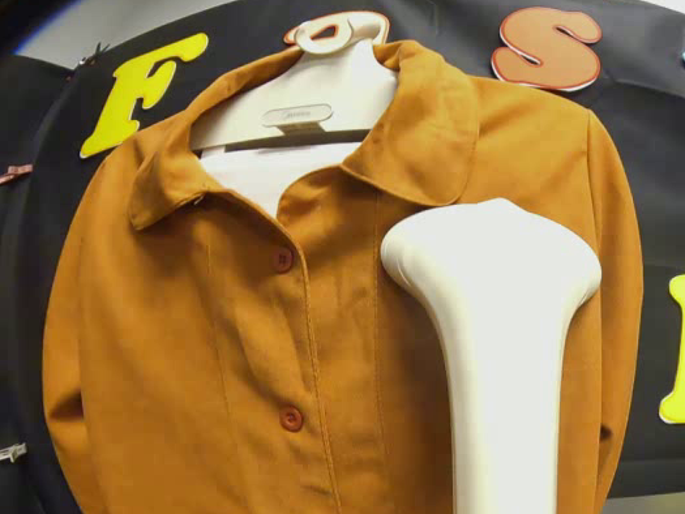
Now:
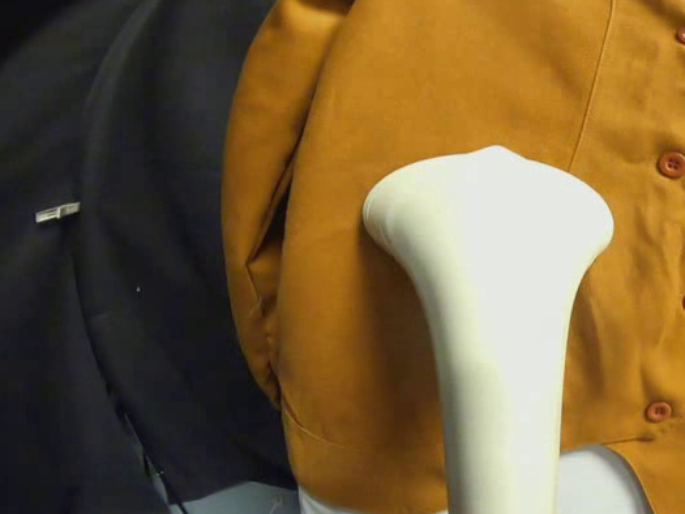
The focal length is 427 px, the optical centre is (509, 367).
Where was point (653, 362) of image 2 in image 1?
out of view
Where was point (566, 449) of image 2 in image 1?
out of view
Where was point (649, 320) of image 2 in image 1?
out of view
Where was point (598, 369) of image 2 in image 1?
out of view
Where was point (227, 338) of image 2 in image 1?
out of view
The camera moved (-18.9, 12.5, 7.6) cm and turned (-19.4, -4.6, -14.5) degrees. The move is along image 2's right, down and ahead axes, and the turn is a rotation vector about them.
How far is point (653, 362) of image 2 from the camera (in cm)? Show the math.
In image 1: out of view, so can't triangulate
Estimated depth ≈ 21.8 cm
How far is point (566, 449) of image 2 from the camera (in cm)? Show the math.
In image 1: out of view, so can't triangulate
Estimated depth ≈ 24.2 cm
